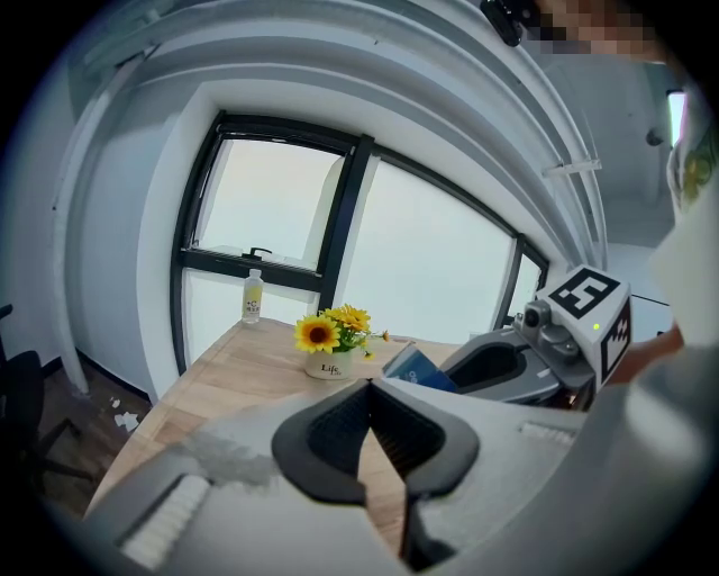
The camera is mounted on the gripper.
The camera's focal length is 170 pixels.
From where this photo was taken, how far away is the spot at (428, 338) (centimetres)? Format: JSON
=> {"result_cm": 121.7}
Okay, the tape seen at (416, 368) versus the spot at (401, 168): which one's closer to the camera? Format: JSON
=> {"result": "tape seen at (416, 368)"}
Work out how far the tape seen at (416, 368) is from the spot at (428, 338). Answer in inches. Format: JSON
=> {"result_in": 47.3}
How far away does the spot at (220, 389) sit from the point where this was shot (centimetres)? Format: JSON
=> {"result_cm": 24.7}
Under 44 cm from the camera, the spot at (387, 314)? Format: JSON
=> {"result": false}
